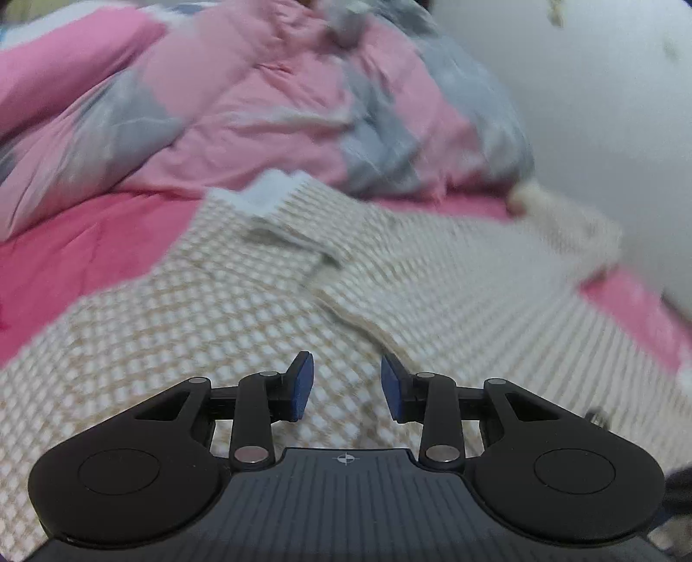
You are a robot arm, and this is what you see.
**How far away does the surface at [445, 273] sit from the point where this was shot?**
I'd estimate 31.0 centimetres.

**Estimate the real-world distance between the surface at [515, 321] and the surface at [250, 138].**
Approximately 36.4 centimetres.

**The surface at [515, 321] or the surface at [570, 177]: which one is farther away from the camera?**
The surface at [570, 177], by depth.

**how far apart the surface at [501, 412] and the surface at [445, 273]**
About 24.7 centimetres apart.

**Say the depth of the surface at [250, 138].**
Somewhere near 36.6 centimetres.

**the surface at [501, 412] or the surface at [110, 99] nearer to camera**
the surface at [501, 412]

**Distance from camera to the surface at [232, 253]: does it exceed 50 centimetres? (yes/no)**
no

